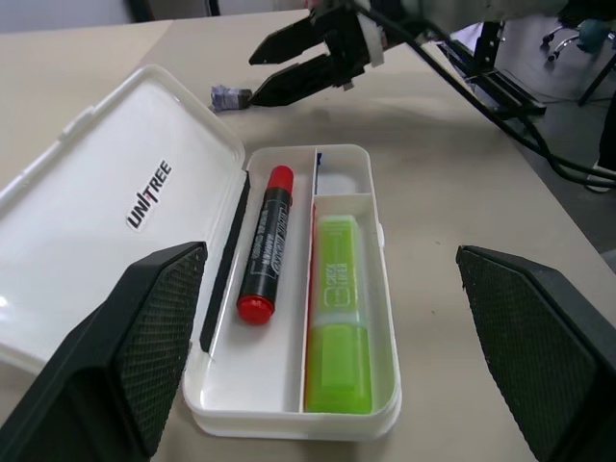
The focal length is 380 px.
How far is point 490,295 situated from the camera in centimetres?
8.5

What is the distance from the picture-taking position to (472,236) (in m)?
0.220

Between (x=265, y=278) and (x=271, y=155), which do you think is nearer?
(x=265, y=278)

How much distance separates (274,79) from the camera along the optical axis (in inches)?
12.44

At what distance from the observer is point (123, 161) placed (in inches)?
7.16

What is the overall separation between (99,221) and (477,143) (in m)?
0.260

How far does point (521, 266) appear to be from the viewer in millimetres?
76

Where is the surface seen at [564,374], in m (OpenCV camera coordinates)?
(0.043, 0.024, 0.062)

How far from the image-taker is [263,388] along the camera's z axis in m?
0.164

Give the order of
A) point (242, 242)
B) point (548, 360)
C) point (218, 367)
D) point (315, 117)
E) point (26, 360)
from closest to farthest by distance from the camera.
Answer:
point (548, 360) < point (26, 360) < point (218, 367) < point (242, 242) < point (315, 117)

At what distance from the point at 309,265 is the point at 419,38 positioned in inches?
7.89

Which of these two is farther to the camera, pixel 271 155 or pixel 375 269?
pixel 271 155

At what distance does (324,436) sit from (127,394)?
0.345 ft

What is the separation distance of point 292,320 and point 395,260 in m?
0.068

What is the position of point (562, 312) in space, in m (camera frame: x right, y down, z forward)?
(0.044, 0.014, 0.064)

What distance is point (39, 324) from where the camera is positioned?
5.07 inches

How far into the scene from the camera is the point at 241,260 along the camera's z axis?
220mm

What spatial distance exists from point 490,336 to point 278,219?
15.1cm

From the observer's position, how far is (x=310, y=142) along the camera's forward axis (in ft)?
1.000

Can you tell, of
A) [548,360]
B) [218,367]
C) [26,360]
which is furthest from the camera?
[218,367]

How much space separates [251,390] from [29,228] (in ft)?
0.353

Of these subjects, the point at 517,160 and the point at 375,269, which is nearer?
the point at 375,269

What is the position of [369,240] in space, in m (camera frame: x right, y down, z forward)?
(0.035, 0.004, 0.214)
